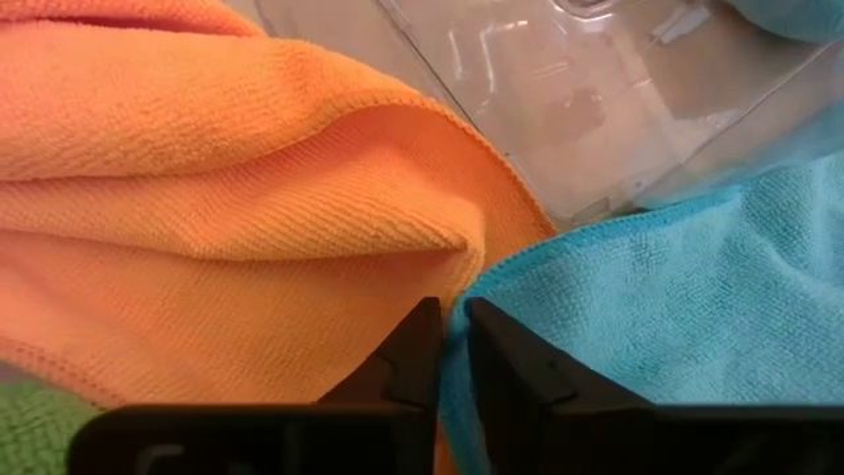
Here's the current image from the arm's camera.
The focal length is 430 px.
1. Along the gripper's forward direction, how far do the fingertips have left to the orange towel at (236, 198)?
0.8 inches
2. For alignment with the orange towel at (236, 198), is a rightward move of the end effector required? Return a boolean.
false
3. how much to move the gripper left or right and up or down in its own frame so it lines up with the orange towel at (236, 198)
2.4 inches to the left and 1.0 inches up
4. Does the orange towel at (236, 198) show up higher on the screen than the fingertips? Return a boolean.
true
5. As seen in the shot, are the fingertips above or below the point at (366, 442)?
above
